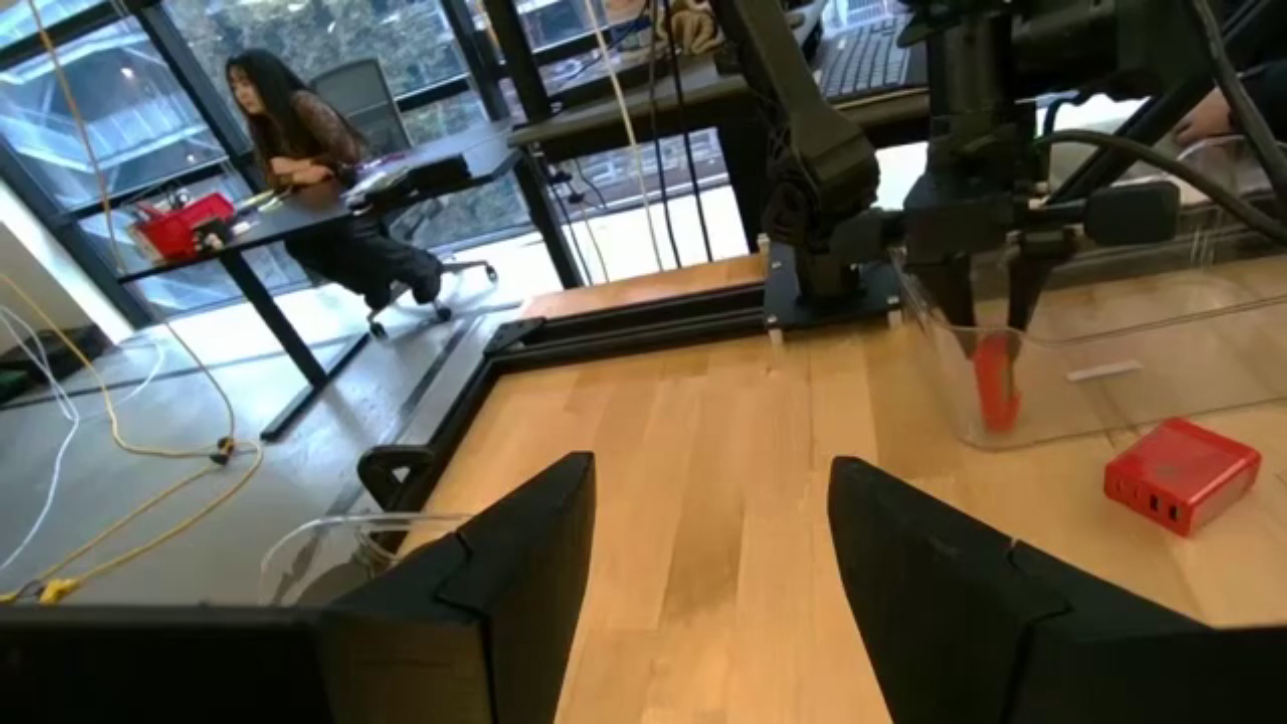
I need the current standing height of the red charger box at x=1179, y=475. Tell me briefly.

The red charger box at x=1179, y=475 stands 29 mm high.

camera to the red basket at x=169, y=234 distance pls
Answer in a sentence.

Looking through the camera, the red basket at x=169, y=234 is about 2207 mm away.

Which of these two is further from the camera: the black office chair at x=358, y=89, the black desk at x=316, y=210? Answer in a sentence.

Seen from the camera, of the black office chair at x=358, y=89 and the black desk at x=316, y=210 the further one is the black office chair.

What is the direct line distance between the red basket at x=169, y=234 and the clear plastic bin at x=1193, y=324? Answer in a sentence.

The Euclidean distance from the red basket at x=169, y=234 to the clear plastic bin at x=1193, y=324 measures 2718 mm.

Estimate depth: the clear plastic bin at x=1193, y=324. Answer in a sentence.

The estimated depth of the clear plastic bin at x=1193, y=324 from the camera is 374 mm.

